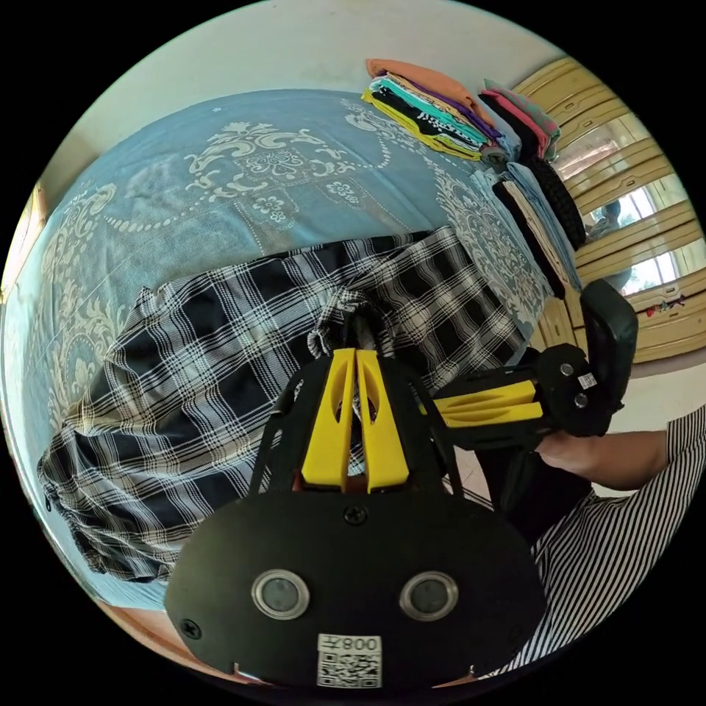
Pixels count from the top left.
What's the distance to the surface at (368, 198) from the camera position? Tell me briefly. 12.2 inches.
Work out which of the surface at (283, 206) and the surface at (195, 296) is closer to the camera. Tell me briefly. Looks like the surface at (195, 296).
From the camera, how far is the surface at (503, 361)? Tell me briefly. 12.9 inches or so.
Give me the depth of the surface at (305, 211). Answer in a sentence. The camera is 10.5 inches from the surface at (305, 211).
